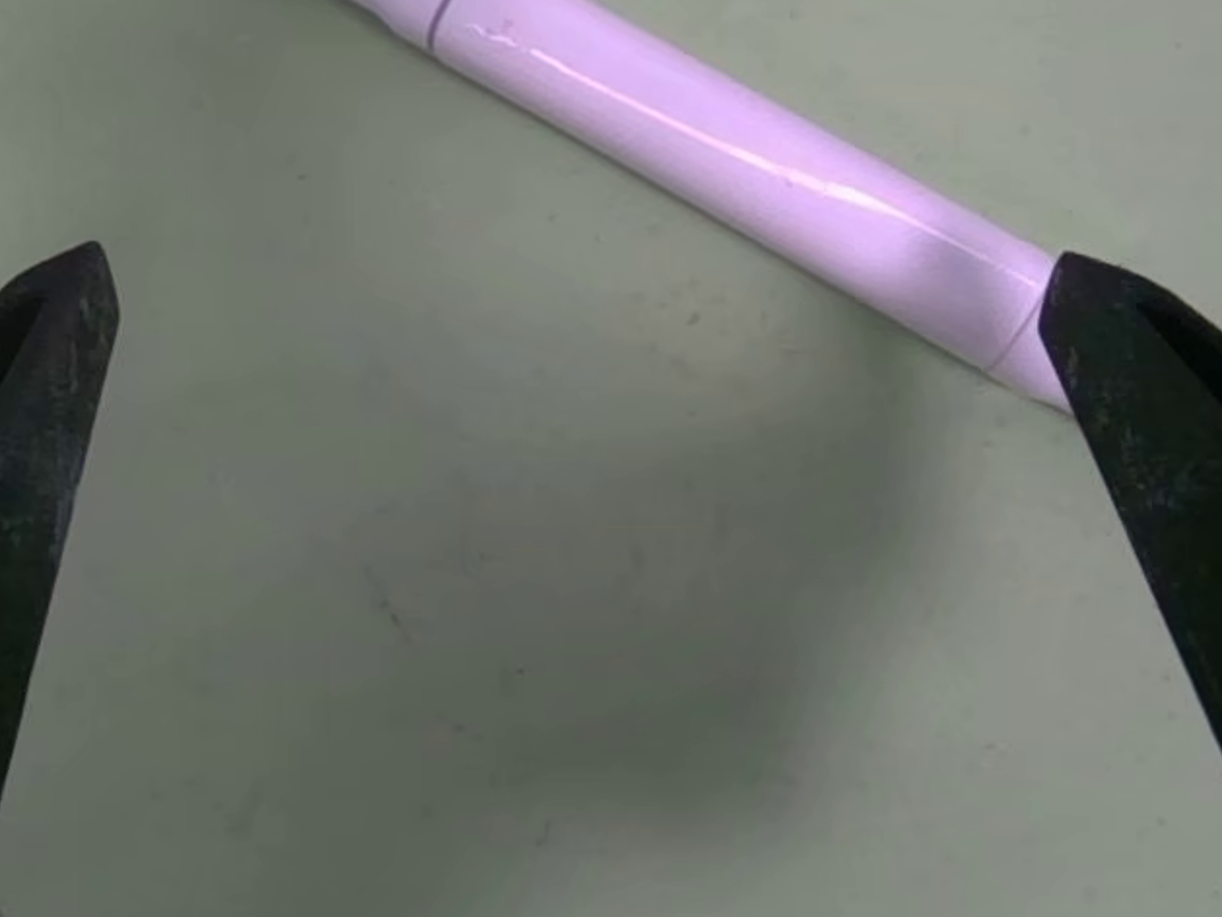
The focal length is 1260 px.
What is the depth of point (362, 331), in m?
0.176
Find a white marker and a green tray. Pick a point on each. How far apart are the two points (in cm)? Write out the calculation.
White marker: at (661, 111), depth ≈ 15.5 cm
Green tray: at (609, 661), depth ≈ 16.6 cm
Offset across the image ≈ 7.1 cm
Depth offset = 16.6 - 15.5 = 1.1 cm
Distance = sqrt(offset across the image^2 + depth offset^2) = sqrt(7.1^2 + 1.1^2) = 7.2 cm
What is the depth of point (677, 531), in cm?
16.5
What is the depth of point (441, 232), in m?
0.174
